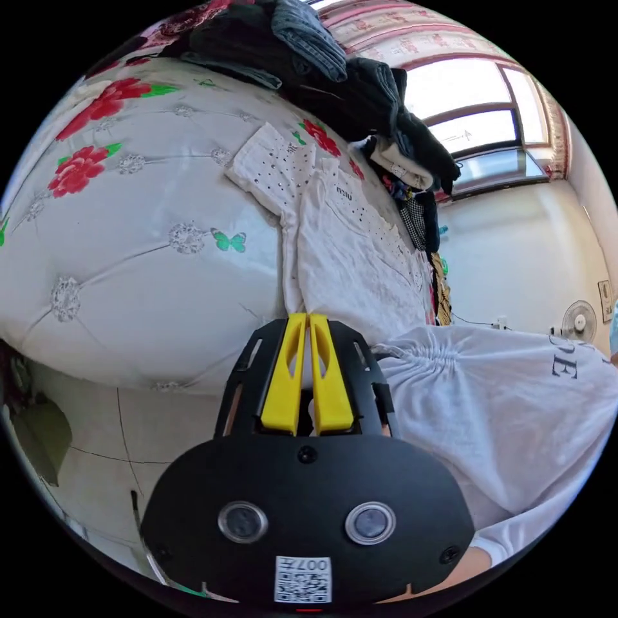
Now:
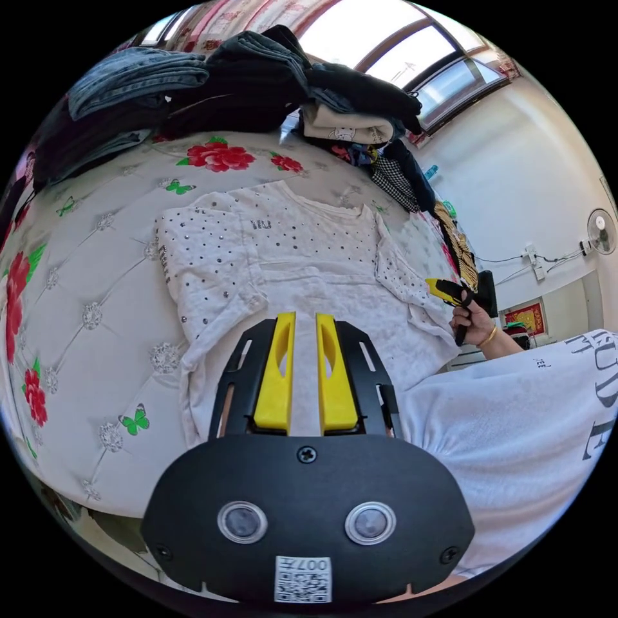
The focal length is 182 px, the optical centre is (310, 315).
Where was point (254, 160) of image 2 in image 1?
[340, 155]
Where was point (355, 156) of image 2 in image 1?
[395, 189]
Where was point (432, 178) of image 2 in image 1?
[441, 235]
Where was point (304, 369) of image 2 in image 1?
[352, 286]
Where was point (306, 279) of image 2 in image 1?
[361, 239]
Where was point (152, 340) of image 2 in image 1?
[269, 204]
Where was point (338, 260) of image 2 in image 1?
[376, 243]
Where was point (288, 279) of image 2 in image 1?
[353, 232]
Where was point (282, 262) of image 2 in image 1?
[352, 222]
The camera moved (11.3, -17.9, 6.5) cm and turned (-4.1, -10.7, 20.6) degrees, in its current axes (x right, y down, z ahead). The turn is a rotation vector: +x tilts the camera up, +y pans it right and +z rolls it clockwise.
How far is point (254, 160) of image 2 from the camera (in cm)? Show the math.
In image 1: (340, 155)
Lens distortion: too large to triangulate
Depth by eye ≈ 32.3 cm
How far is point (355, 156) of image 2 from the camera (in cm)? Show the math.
In image 1: (395, 189)
Lens distortion: too large to triangulate
Depth by eye ≈ 52.7 cm
